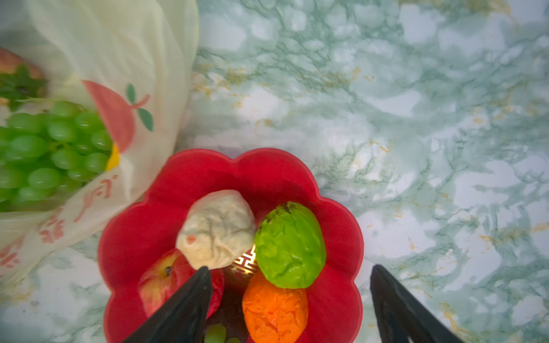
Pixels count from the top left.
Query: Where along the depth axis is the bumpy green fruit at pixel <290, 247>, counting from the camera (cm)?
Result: 15.6
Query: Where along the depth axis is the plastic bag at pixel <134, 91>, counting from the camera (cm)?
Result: 13.4
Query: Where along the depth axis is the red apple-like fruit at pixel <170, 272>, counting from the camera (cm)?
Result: 16.8
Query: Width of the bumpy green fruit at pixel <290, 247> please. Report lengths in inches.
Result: 2.4
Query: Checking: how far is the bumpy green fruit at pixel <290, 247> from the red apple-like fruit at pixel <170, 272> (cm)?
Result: 11.0
